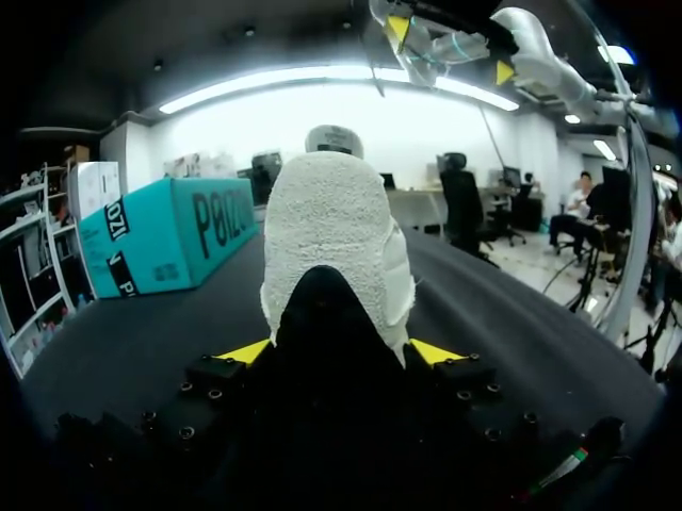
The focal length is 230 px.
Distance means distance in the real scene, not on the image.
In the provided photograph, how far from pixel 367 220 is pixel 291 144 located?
3.12 m

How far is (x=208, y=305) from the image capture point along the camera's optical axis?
222mm

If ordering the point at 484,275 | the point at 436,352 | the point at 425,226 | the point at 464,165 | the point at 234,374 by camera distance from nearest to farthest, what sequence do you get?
the point at 234,374, the point at 436,352, the point at 484,275, the point at 464,165, the point at 425,226

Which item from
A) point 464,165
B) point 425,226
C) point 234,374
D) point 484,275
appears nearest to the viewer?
point 234,374

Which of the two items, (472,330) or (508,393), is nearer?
(508,393)

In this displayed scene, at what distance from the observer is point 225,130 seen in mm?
2500

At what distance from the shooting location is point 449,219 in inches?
74.24

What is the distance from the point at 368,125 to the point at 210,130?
2301mm

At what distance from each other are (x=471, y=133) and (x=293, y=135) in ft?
9.60

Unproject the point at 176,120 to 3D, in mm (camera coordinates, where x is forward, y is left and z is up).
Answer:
(2297, 2608, 2220)

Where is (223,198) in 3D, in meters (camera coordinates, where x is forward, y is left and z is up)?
(0.386, 0.232, 0.123)

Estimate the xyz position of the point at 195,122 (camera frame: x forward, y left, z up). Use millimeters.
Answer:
(2378, 2202, 2088)

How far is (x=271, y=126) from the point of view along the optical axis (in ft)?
8.48

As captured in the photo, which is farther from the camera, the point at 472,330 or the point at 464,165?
the point at 464,165

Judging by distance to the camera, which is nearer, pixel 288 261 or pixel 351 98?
pixel 288 261

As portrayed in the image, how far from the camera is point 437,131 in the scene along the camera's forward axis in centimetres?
286.9

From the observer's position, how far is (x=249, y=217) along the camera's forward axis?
56.2cm

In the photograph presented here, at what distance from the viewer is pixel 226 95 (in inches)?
91.59

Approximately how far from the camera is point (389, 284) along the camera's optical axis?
0.10 m

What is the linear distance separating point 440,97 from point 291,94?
2.35m

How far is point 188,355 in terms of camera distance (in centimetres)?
14.0

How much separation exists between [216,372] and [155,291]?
1.010 ft
